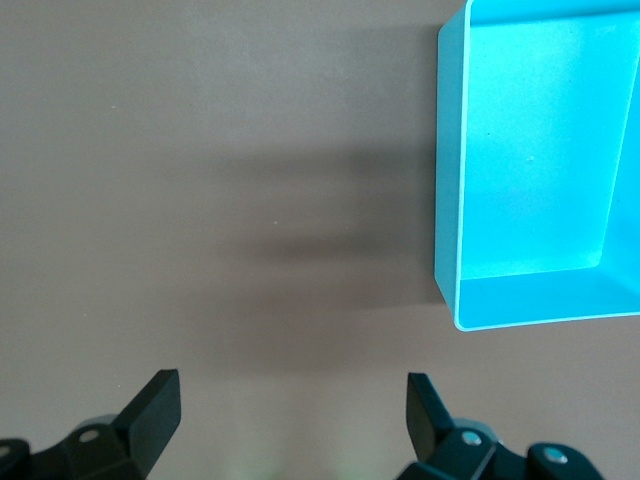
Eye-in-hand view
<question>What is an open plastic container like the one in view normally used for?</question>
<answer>It is normally used for storing or carrying small items.</answer>
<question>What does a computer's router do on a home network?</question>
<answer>It passes data between the devices on the home network and the internet.</answer>
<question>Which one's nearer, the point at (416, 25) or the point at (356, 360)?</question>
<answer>the point at (416, 25)</answer>
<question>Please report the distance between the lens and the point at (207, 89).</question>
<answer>around 41.7cm</answer>
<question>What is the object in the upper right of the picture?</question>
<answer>An empty blue bin</answer>
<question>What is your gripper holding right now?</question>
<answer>Nothing</answer>
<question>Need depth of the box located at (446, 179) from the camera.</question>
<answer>around 41.4cm</answer>
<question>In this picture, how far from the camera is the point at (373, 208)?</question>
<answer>around 46.8cm</answer>
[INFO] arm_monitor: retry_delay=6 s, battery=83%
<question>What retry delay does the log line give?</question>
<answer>6 s</answer>
